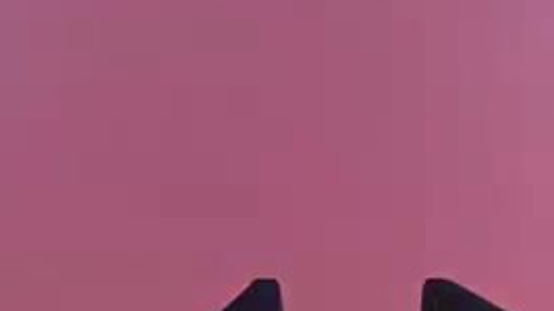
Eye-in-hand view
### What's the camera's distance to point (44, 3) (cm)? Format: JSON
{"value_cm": 15.5}

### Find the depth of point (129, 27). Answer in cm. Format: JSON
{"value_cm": 16.1}

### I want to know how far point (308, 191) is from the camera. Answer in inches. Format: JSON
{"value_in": 6.9}

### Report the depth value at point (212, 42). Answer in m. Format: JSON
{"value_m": 0.167}

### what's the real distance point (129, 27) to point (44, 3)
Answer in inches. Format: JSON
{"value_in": 0.8}

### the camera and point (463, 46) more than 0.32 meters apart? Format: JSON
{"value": false}

